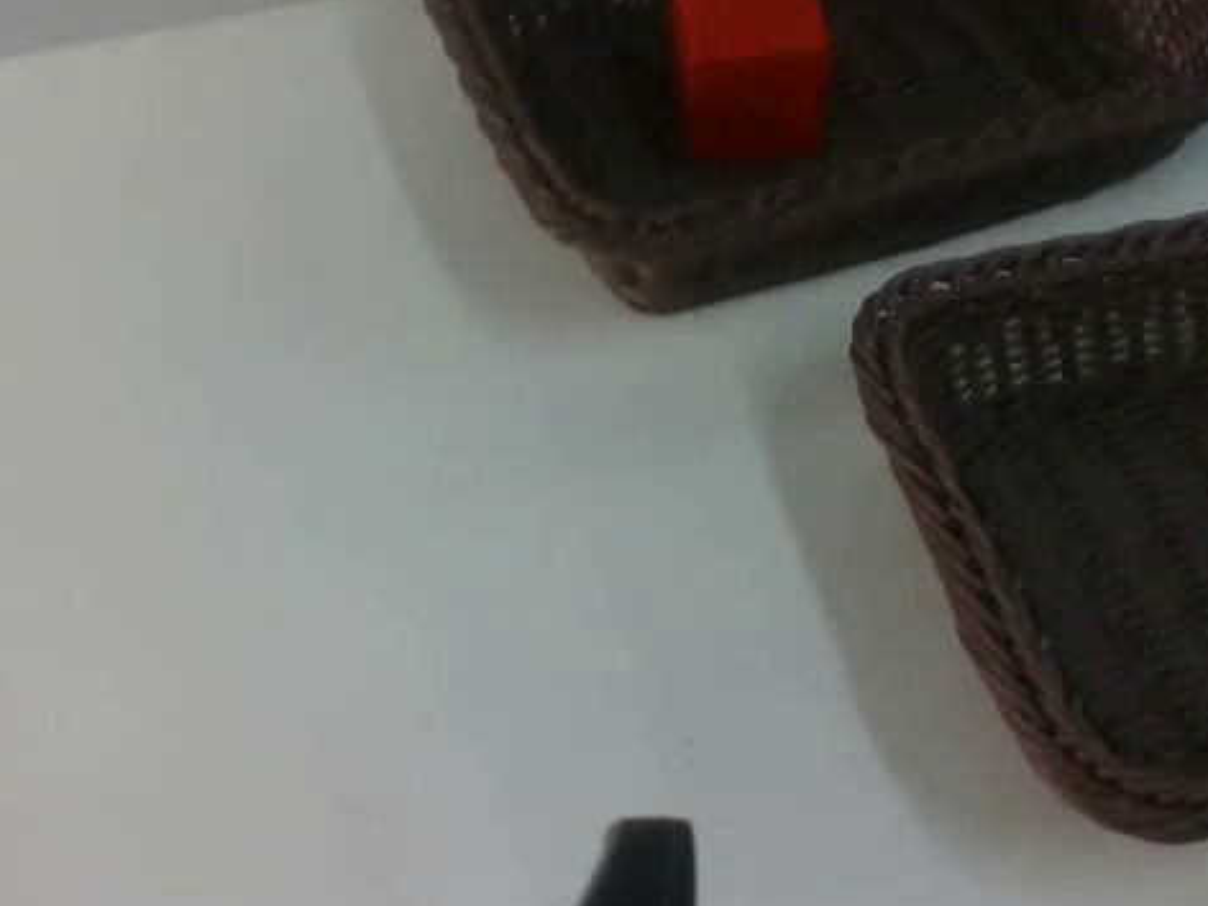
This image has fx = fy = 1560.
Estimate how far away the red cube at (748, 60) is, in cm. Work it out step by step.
Real size ~ 5.2 cm
Opposite edges: (680, 67), (830, 53)
Apparent size = sqrt((830 - 680)**2 + (67 - 53)**2) = 151 px
Distance = focal length * real size / apparent size = 1560 * 5.2 / 151 = 53.7 cm
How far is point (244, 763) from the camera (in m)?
0.454
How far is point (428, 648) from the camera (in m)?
0.477
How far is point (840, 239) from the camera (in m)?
0.538
